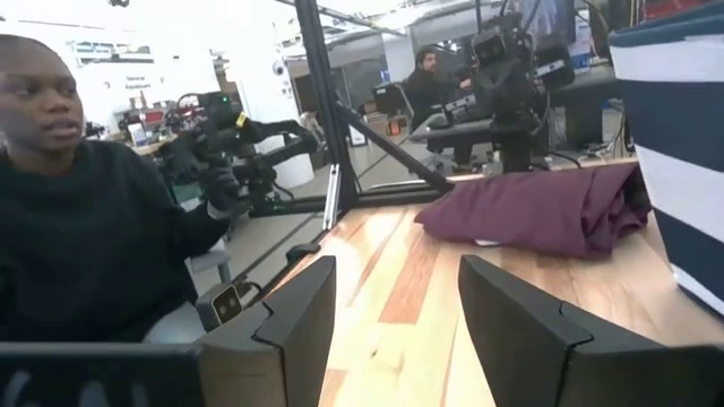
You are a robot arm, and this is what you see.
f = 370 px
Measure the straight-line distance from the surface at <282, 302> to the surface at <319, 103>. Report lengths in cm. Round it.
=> 74
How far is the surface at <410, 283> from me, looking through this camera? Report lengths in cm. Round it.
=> 49
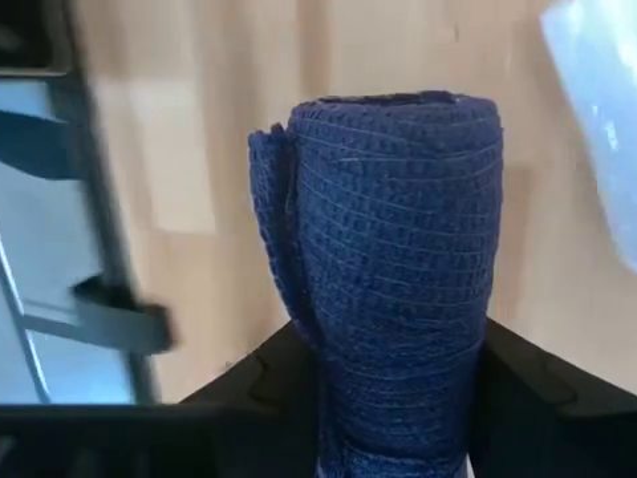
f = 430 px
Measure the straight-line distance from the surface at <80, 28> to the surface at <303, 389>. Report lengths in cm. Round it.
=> 18
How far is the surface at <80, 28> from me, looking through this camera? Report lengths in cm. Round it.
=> 18
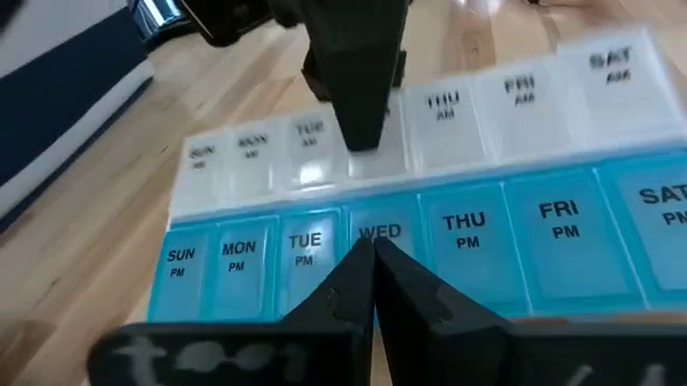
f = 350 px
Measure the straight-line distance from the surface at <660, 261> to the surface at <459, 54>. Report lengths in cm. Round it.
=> 15
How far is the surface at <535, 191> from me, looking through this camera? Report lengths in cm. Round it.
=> 11
